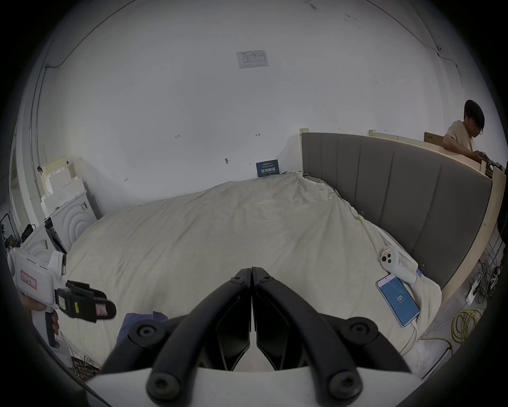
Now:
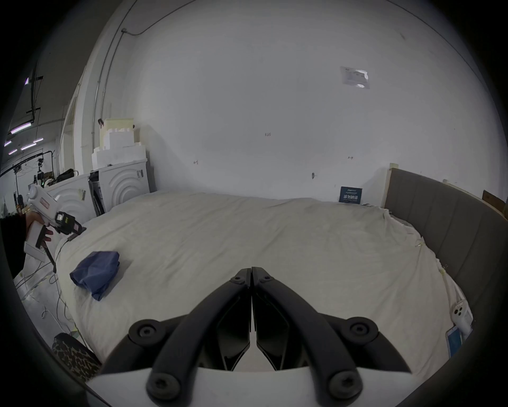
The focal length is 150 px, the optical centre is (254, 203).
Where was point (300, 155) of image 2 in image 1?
[210, 146]
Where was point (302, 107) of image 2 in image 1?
[203, 102]
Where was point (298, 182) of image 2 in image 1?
[215, 170]
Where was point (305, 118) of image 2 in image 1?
[207, 111]
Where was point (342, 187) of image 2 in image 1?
[257, 164]
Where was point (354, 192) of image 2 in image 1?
[270, 165]
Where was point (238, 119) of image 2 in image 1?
[150, 130]
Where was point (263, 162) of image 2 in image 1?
[180, 162]
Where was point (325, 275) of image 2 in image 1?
[223, 247]
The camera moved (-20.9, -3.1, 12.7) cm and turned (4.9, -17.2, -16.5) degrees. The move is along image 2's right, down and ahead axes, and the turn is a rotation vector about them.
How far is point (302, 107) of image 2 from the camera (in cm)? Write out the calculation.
In image 1: (203, 102)
Lens distortion: too large to triangulate
Depth by eye: about 87.8 cm
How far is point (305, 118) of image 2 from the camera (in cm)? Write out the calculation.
In image 1: (207, 111)
Lens distortion: too large to triangulate
Depth by eye: about 90.0 cm
